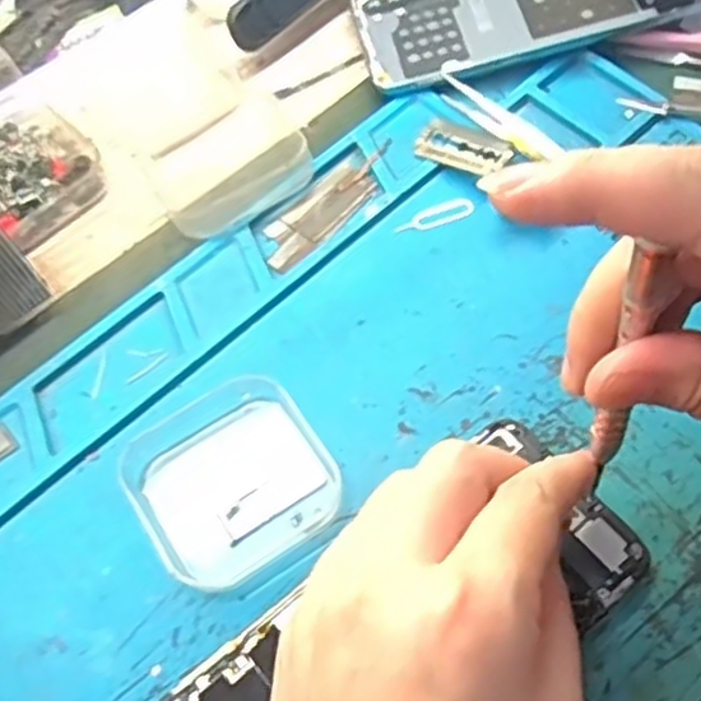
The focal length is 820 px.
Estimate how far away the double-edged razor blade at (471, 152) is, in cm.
33.9
